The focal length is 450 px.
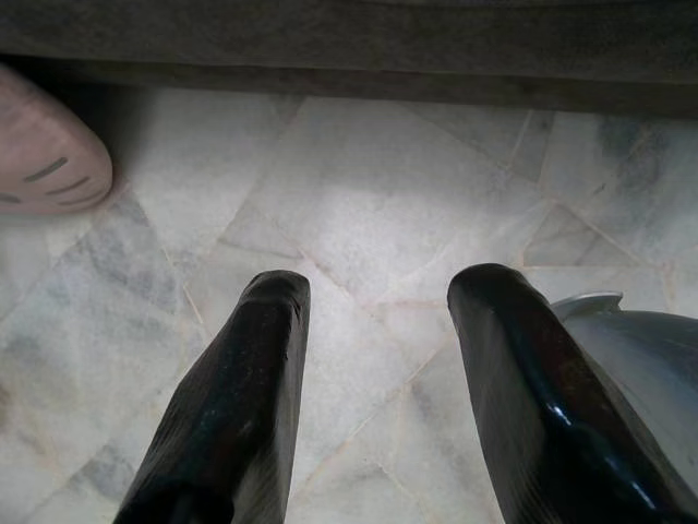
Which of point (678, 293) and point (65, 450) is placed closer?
point (678, 293)

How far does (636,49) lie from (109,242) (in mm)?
788

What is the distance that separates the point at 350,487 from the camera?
2.149 ft

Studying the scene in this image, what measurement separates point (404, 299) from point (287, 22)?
410 millimetres

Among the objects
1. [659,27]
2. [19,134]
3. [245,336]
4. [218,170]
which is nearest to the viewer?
[245,336]

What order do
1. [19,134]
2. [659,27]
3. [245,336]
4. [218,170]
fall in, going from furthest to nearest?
[218,170], [19,134], [659,27], [245,336]

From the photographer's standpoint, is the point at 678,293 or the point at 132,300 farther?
the point at 132,300

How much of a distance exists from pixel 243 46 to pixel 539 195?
433 millimetres

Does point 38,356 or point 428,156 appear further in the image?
point 38,356

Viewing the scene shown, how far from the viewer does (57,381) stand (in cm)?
79.1

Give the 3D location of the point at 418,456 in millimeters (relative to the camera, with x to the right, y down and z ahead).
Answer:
(95, 283, 635)

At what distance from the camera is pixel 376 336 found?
65.5cm

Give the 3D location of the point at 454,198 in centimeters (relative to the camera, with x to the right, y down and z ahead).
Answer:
(14.7, -9.0, 63.8)

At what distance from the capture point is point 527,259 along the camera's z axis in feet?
2.021

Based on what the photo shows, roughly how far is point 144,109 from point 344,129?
38.0cm

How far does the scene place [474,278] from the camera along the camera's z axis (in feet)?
0.298

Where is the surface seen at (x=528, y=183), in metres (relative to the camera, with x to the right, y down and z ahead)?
(0.247, -0.108, 0.617)

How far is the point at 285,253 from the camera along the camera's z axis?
692 millimetres

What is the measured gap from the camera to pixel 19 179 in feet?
2.055

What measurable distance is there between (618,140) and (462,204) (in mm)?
223

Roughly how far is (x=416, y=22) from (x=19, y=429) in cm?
95.6

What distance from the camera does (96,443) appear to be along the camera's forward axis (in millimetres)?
766

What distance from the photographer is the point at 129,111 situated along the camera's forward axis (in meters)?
0.787
